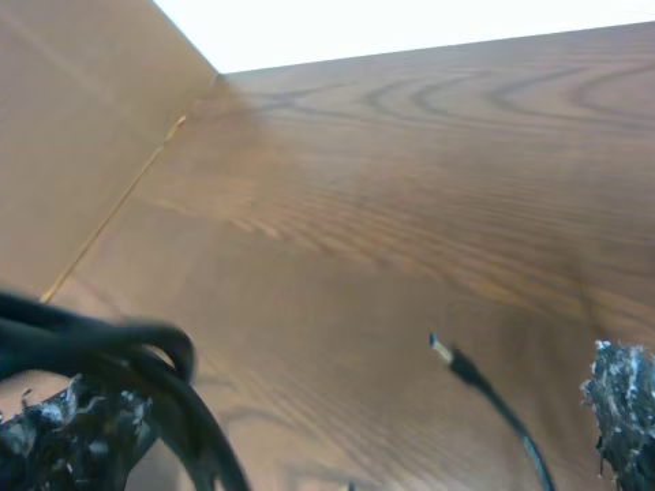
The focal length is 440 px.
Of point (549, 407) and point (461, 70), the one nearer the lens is point (549, 407).
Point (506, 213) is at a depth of 41.9 centimeters.
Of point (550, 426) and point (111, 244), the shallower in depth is point (550, 426).
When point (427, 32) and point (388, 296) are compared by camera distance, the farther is point (427, 32).
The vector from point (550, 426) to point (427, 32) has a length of 52.9 centimeters.
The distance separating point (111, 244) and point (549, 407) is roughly 79.7 centimeters.
